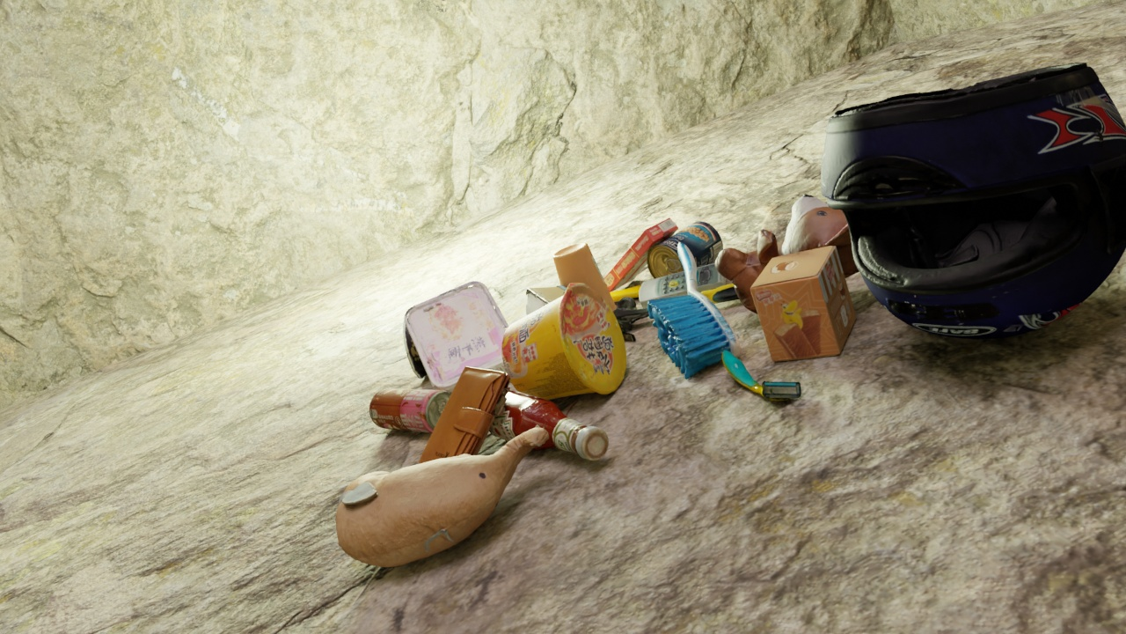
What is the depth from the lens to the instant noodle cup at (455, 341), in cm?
121.4
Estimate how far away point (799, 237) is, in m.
0.925
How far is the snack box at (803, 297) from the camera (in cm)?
90.6
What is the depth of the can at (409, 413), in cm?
110.6
